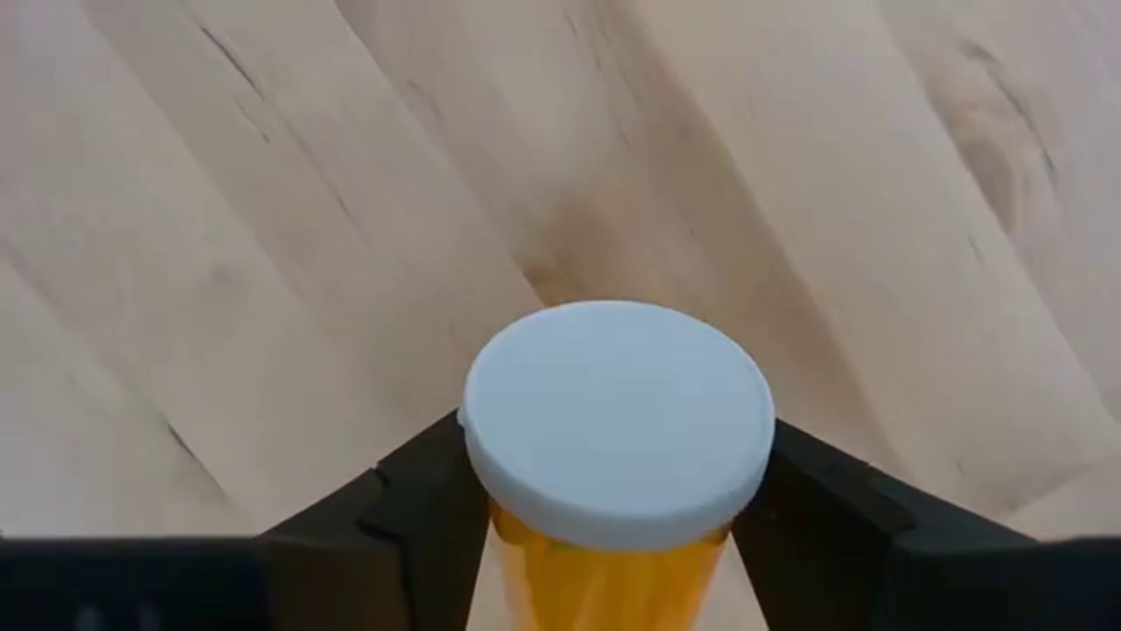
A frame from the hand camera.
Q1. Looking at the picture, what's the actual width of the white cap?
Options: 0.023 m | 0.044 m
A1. 0.044 m

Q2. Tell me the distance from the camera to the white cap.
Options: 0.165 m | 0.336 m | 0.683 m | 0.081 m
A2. 0.081 m

